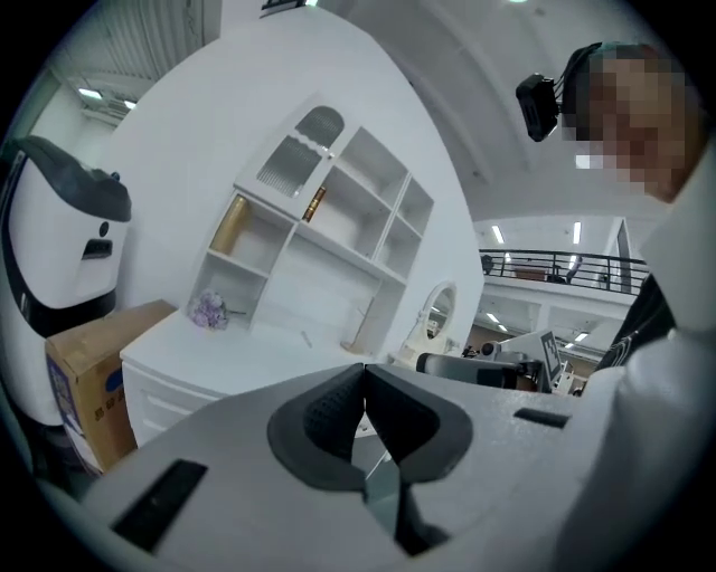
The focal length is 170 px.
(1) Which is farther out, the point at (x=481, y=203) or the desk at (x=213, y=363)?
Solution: The point at (x=481, y=203)
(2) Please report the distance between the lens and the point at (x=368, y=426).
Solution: 48.9 centimetres
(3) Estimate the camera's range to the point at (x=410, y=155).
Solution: 118.6 centimetres
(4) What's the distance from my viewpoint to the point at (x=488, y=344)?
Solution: 18.9 centimetres
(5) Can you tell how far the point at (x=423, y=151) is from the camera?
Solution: 126.6 centimetres
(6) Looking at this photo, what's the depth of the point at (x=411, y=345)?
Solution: 140.4 centimetres
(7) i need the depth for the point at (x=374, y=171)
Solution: 101.1 centimetres
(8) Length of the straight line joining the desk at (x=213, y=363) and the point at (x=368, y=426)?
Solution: 52.9 centimetres
